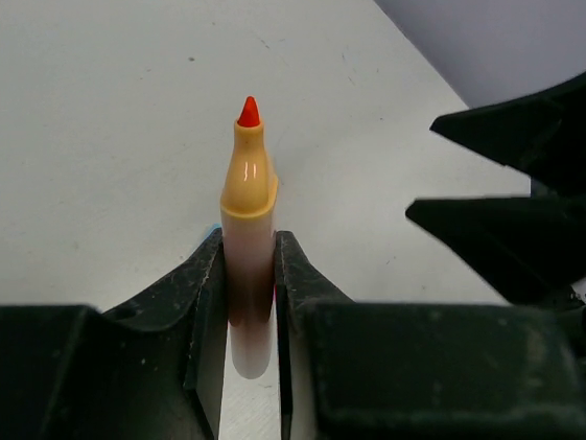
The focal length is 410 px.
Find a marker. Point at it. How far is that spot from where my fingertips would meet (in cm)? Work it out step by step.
Where the fingertips would meet: at (254, 239), depth ≈ 14.9 cm
Marker: at (250, 189), depth ≈ 10.2 cm
Forward = object depth - fingertip depth = 10.2 - 14.9 = -4.7 cm
Right of the fingertips ≈ 0.1 cm
Down from the fingertips ≈ -1.8 cm
Distance = sqrt(forward^2 + right^2 + down^2) = sqrt((-4.7)^2 + 0.1^2 + (-1.8)^2) = 5.0 cm
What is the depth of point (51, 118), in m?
0.380
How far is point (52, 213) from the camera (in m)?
0.345
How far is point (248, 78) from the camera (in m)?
0.500
